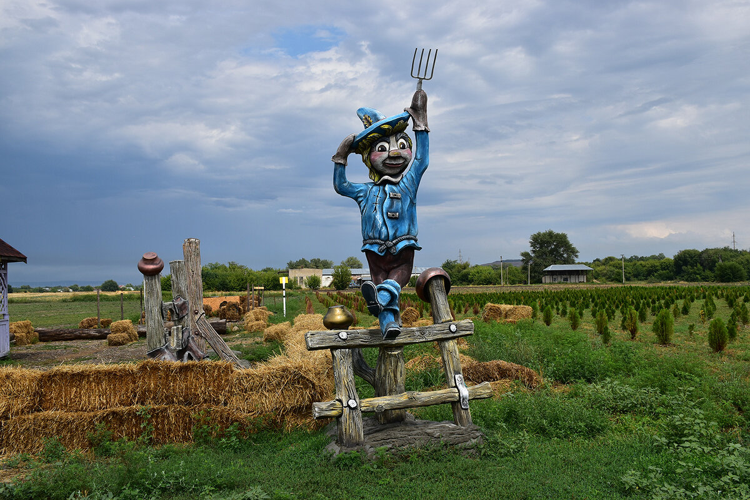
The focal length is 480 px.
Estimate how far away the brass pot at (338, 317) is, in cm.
527.3
